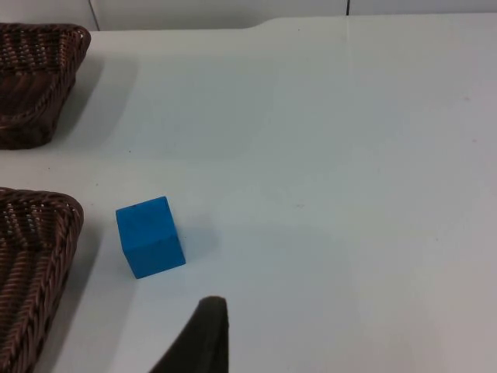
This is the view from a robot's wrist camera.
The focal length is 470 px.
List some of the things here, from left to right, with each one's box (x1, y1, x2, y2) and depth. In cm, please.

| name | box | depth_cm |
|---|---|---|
| brown wicker basket | [0, 23, 91, 149] | 64.4 |
| brown wicker basket | [0, 187, 83, 373] | 45.1 |
| blue cube | [116, 197, 186, 278] | 41.6 |

